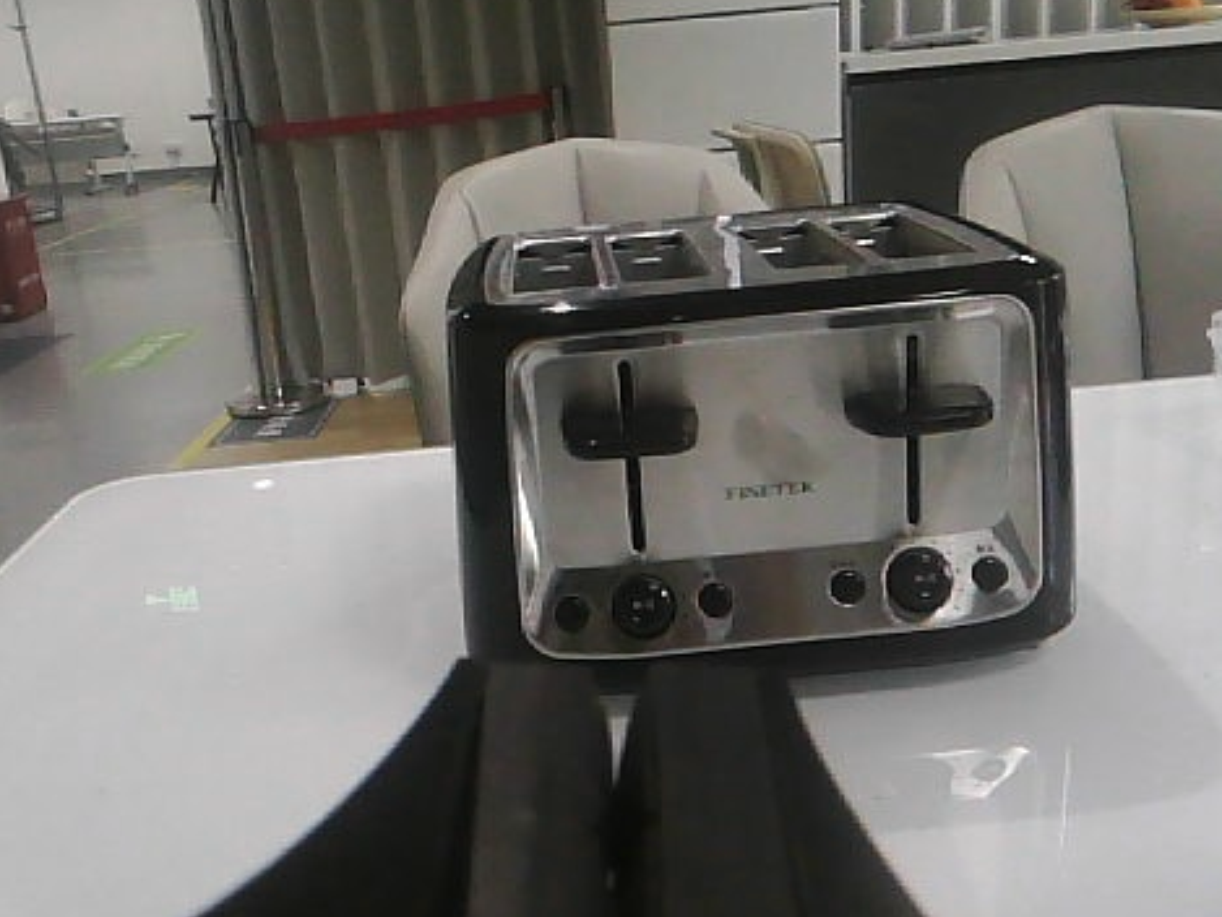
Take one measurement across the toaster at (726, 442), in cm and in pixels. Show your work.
Physical size ≈ 24.9 cm
Edges: (453, 457), (1067, 425)
Size in the image = √((1067 − 453)² + (457 − 425)²) = 615 px
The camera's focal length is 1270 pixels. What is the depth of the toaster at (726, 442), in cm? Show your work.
Depth = focal length × physical size ÷ size in the image = 1270 × 24.9 ÷ 615 = 51.4 cm
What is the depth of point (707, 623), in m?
0.526
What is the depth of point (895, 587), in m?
0.528
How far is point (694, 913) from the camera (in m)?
0.081
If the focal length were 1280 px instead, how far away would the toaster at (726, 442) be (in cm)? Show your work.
Depth = focal length × physical size ÷ size in the image = 1280 × 24.9 ÷ 615 = 51.8 cm
